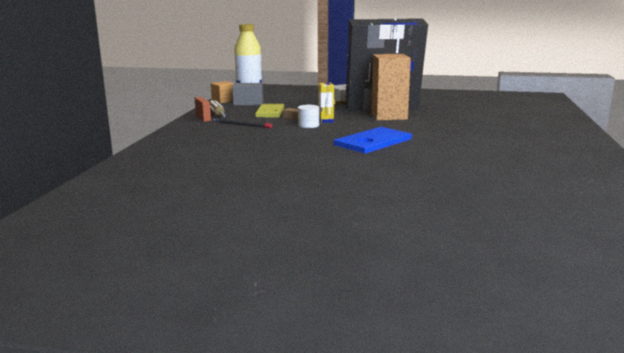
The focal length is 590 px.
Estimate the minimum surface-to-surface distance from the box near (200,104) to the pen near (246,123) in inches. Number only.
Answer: 0.4
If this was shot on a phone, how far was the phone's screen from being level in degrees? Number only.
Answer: 71
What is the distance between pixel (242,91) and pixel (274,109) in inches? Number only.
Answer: 4.0
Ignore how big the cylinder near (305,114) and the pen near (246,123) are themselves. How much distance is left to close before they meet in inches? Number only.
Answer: 1.8
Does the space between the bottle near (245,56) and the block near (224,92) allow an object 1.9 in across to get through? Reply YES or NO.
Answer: NO
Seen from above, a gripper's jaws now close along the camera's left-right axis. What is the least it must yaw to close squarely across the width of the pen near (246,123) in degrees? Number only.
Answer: 65
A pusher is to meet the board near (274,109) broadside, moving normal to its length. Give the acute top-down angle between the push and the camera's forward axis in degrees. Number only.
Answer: 86
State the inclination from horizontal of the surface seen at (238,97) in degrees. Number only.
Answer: 90
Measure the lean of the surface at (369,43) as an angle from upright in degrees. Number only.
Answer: 12
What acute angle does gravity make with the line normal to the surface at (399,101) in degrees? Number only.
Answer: 90
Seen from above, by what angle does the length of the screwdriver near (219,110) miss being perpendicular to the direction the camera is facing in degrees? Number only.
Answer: 69
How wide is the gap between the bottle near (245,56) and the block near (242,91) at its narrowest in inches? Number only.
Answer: 1.4
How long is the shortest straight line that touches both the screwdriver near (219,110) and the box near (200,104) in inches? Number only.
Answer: 0.6
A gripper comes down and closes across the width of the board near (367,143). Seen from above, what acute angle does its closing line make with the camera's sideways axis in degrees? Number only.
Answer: 46
